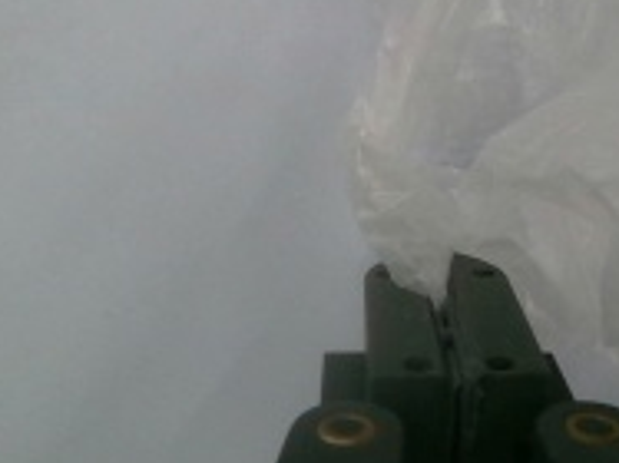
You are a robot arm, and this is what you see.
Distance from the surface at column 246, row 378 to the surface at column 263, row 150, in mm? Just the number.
47
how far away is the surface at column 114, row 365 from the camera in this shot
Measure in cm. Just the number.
14.1
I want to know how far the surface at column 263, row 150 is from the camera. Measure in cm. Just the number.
15.1
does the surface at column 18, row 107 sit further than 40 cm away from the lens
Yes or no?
no
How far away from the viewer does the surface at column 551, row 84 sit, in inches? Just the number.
5.3
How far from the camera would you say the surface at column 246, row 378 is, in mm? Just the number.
133
